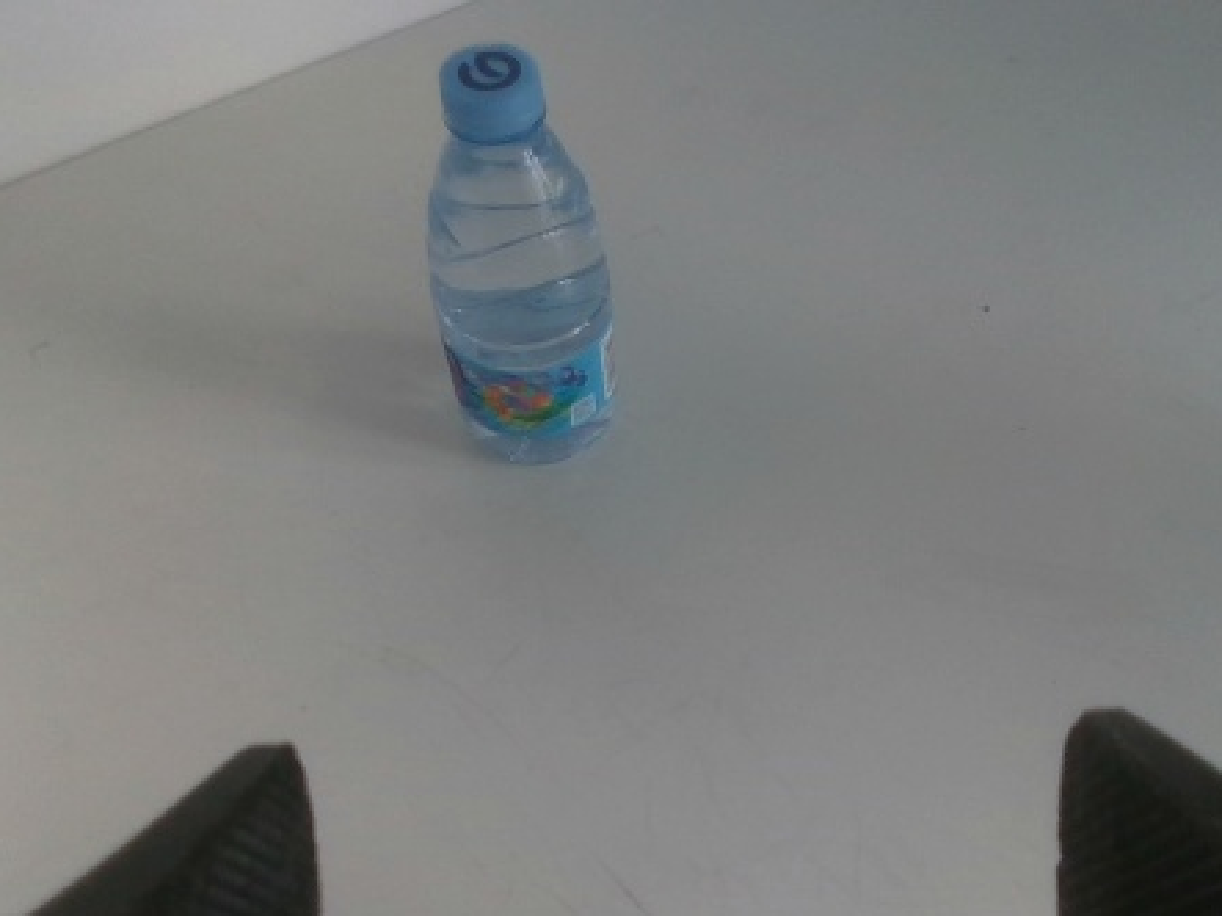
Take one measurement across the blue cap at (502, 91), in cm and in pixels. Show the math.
Real size ≈ 3.0 cm
Endpoints: (442, 100), (540, 87)
Apparent size = √((540 - 442)² + (100 - 87)²) = 99 px
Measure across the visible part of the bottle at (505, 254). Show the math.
Real size ≈ 5.8 cm
Endpoints: (430, 265), (599, 241)
Apparent size = √((599 - 430)² + (265 - 241)²) = 171 px
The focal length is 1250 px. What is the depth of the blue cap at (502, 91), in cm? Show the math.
Depth = focal length × real size / apparent size = 1250 × 3.0 / 99 = 37.9 cm
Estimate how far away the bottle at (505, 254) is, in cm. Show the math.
Depth = focal length × real size / apparent size = 1250 × 5.8 / 171 = 42.4 cm
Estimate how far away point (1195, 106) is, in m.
0.611
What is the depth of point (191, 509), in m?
0.481
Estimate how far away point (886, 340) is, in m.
0.526
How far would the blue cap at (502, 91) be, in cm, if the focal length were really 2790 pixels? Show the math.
Depth = focal length × real size / apparent size = 2790 × 3.0 / 99 = 84.5 cm
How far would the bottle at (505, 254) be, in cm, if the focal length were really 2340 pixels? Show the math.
Depth = focal length × real size / apparent size = 2340 × 5.8 / 171 = 79.4 cm
